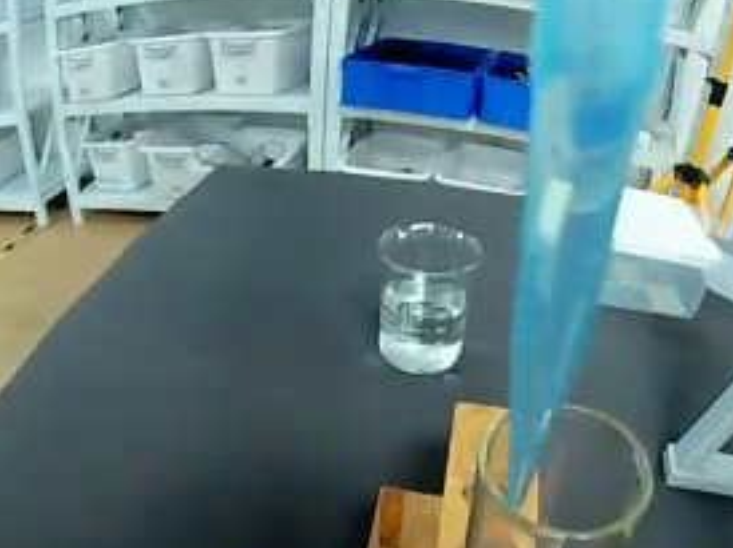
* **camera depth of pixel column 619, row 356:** 0.393 m
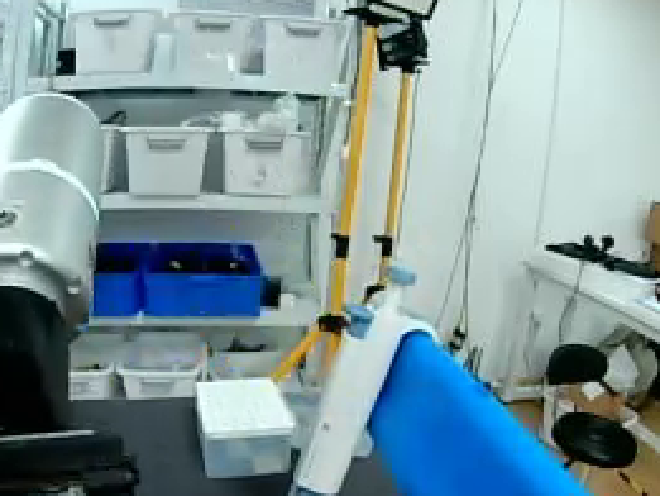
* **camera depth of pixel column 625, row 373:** 2.378 m
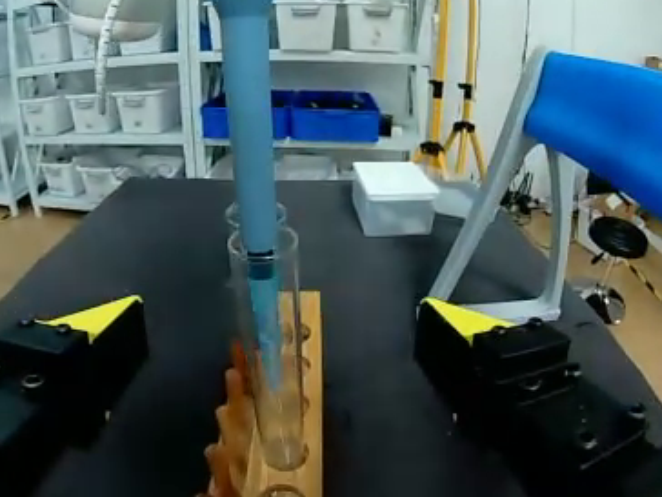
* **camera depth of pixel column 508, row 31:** 1.977 m
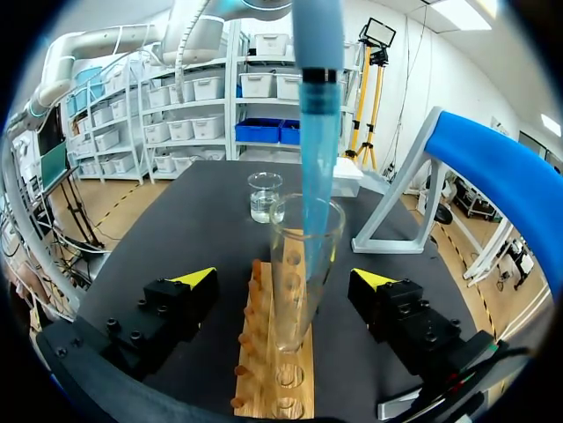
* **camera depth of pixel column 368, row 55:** 1.061 m
